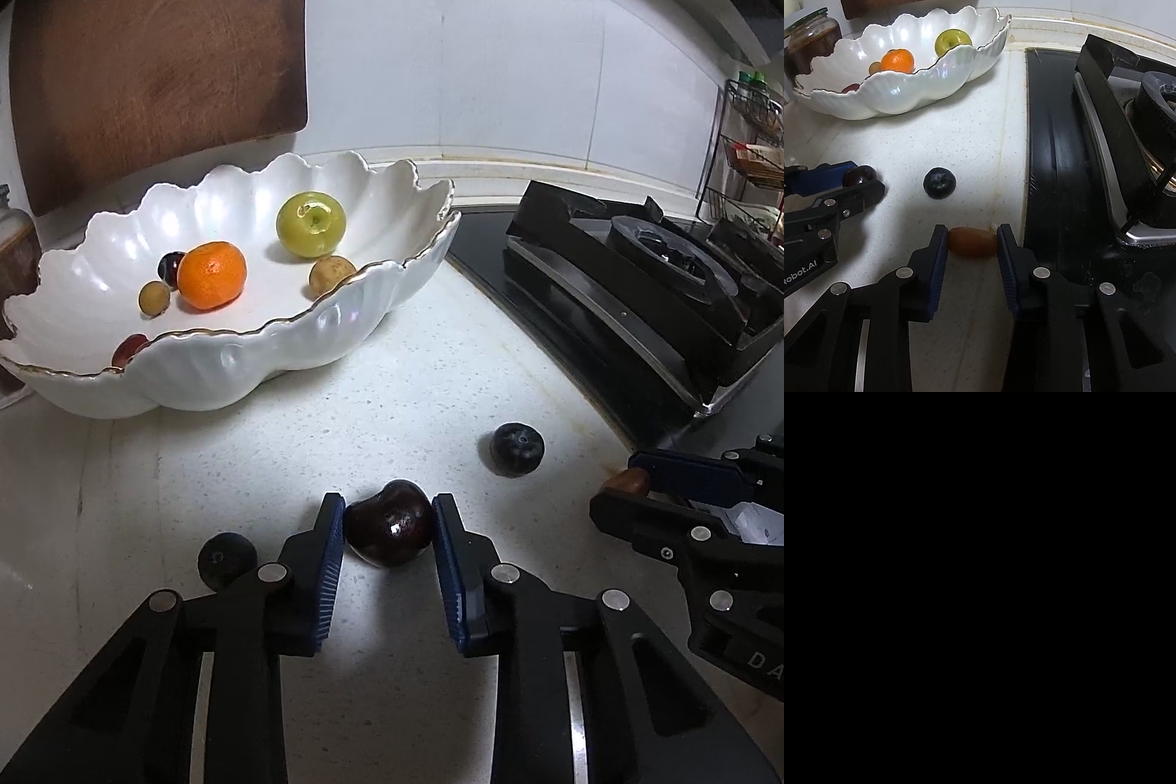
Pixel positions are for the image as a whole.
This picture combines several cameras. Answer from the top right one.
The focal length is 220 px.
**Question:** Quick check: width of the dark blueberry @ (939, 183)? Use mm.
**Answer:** 23 mm, roughly.

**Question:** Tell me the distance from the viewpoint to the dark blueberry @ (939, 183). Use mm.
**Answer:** Looks like 147 mm.

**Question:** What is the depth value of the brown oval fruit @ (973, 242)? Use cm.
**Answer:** About 11.6 cm from the camera.

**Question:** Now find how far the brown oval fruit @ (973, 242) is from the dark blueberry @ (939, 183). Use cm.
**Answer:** Estimated: 4.9 cm.

